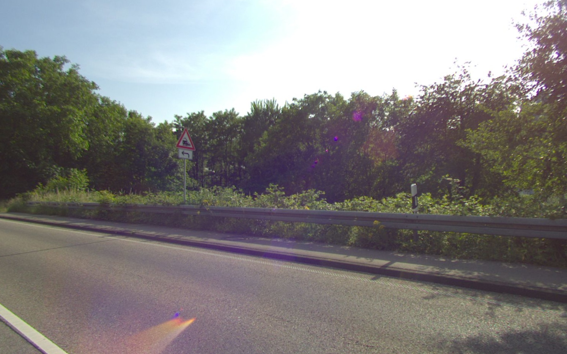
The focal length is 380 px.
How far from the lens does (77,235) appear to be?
40.6 ft

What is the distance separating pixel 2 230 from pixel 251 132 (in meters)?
51.7

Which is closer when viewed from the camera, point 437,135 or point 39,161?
point 437,135

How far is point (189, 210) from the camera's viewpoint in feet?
40.4

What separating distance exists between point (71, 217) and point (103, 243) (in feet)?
30.3

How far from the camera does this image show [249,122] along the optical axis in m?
66.6

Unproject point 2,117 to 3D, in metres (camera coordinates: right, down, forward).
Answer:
(-21.51, -4.46, 29.36)

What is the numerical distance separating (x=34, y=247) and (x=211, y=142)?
68.2m

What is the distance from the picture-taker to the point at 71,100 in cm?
3619

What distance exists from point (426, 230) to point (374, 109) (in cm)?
2747

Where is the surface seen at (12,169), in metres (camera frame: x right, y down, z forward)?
(-22.51, -0.59, 31.84)

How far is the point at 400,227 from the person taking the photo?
7.59 m

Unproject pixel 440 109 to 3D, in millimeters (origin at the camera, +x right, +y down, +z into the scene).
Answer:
(13021, -5432, 31241)

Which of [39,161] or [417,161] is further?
[39,161]

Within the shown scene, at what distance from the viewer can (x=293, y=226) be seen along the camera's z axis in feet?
33.2

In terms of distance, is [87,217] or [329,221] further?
[87,217]

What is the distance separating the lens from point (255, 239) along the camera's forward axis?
982cm

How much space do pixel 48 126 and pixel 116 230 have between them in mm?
23821

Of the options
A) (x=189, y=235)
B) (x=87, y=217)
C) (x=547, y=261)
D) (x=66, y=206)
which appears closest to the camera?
(x=547, y=261)

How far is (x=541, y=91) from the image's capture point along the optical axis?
8.55 metres

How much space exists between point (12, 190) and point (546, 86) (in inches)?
1446

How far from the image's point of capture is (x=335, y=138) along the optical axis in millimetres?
34669

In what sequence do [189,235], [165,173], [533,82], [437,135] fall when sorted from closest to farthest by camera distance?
[533,82] < [189,235] < [437,135] < [165,173]
